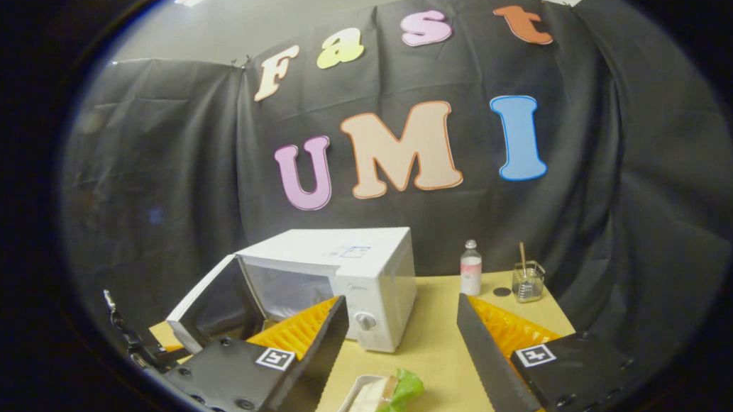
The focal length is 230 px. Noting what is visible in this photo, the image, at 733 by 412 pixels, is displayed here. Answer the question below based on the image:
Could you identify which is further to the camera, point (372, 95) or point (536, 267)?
point (372, 95)

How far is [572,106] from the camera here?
41.5cm

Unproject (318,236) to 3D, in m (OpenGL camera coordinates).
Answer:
(-0.139, -0.099, -0.638)

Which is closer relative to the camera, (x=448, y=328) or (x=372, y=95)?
(x=448, y=328)

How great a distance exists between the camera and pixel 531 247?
576mm

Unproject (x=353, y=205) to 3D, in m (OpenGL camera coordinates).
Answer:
(-0.049, 0.003, -0.805)

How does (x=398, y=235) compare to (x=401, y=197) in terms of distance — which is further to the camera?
(x=401, y=197)

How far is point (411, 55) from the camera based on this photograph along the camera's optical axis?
2.006 ft

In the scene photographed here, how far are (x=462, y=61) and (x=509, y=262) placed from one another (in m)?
0.778

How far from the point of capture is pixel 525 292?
0.436 meters

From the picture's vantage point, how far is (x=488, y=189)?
0.606m

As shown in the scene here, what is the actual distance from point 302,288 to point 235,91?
4.053ft

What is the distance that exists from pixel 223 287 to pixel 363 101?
0.769 meters

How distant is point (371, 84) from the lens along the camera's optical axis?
0.689m

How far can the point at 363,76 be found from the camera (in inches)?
27.37

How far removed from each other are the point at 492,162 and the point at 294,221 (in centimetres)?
80.6

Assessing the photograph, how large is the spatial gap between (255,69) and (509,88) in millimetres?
1253

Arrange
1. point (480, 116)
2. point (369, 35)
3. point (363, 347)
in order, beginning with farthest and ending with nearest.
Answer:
point (369, 35), point (480, 116), point (363, 347)

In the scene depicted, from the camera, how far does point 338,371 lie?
354mm

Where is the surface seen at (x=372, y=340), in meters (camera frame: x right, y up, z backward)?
(0.001, -0.306, -0.383)

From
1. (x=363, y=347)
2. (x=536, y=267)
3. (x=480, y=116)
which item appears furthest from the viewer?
(x=480, y=116)

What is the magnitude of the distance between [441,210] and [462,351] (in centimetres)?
47.1

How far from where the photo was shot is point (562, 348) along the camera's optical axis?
0.047m
